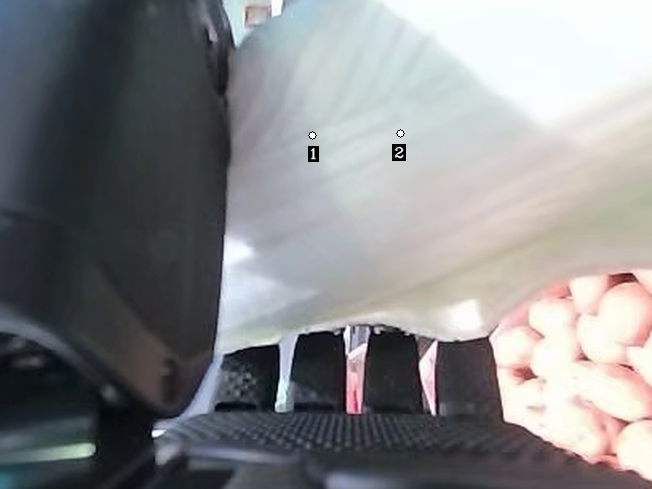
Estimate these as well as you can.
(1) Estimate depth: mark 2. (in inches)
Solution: 3.4 in
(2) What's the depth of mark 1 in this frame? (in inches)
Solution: 3.4 in
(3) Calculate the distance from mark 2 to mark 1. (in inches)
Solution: 0.6 in
